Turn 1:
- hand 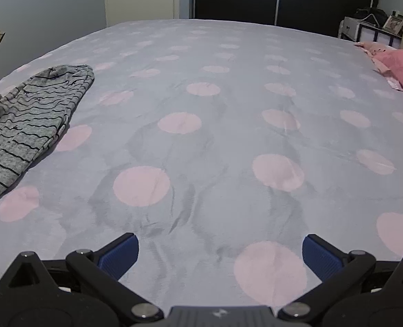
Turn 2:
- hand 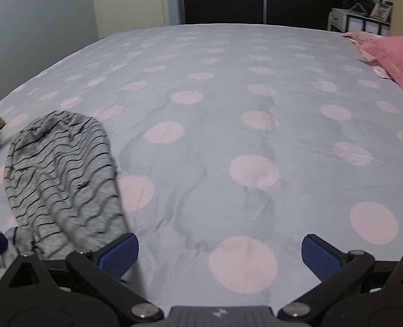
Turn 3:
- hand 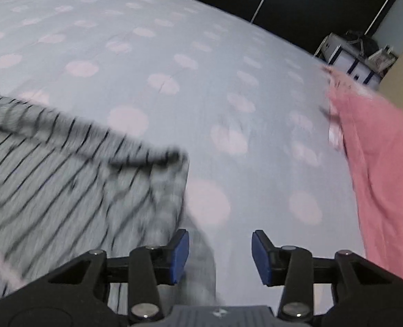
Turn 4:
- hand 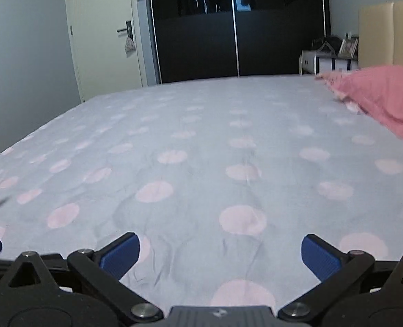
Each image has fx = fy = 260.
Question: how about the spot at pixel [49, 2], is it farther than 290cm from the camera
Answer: no

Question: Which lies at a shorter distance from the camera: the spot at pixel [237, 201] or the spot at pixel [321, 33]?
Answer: the spot at pixel [237, 201]

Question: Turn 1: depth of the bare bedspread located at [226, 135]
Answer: ~40.1cm

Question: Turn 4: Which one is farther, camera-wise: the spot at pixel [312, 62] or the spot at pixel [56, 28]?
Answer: the spot at pixel [56, 28]

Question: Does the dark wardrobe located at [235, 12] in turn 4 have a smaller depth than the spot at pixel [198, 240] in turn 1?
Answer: no

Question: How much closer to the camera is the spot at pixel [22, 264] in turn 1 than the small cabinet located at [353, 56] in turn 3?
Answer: 111.8cm

